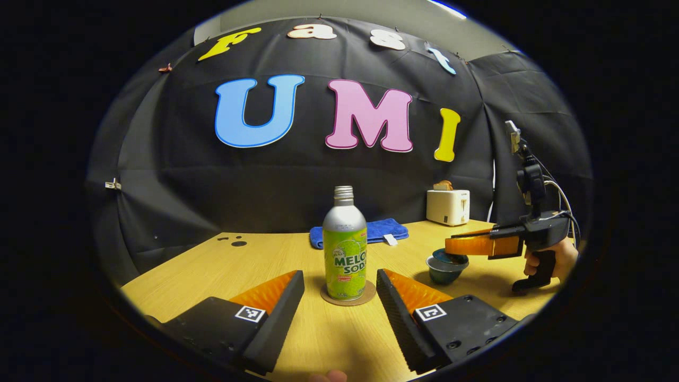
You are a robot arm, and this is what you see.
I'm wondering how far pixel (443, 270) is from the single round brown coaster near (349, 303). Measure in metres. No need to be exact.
0.16 metres
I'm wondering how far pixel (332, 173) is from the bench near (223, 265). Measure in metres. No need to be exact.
0.46 metres
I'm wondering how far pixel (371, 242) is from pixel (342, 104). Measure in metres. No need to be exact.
0.54 metres
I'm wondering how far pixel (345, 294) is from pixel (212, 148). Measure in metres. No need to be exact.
0.61 metres
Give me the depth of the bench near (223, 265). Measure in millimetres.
293 millimetres
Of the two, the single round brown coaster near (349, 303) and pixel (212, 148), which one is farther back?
Pixel (212, 148)
